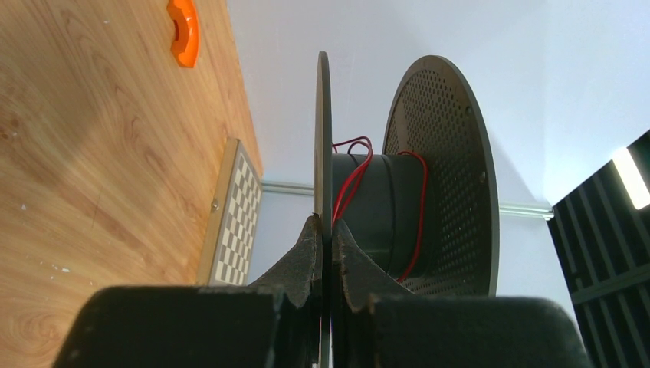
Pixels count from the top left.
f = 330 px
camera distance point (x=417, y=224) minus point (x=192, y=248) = -13.5 inches
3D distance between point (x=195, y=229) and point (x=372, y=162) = 16.6 inches
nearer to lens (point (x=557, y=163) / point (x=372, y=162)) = point (x=372, y=162)
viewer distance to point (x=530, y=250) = 39.5 inches
